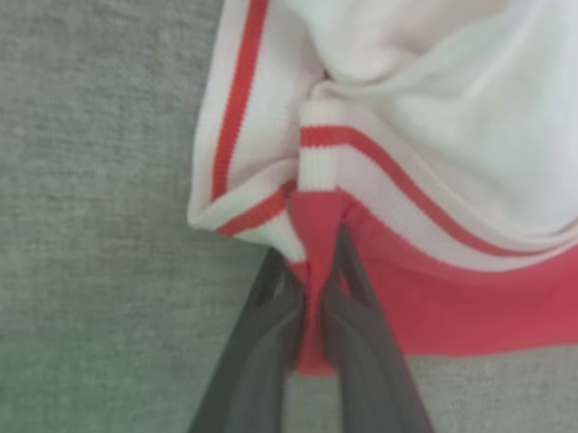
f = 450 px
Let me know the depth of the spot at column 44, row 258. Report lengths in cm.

8.1 cm

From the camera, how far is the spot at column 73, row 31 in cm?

7.4 cm

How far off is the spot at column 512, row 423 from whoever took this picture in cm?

13.6 cm

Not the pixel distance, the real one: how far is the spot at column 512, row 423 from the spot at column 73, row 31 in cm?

15.5 cm

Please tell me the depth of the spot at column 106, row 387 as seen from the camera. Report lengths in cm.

9.0 cm

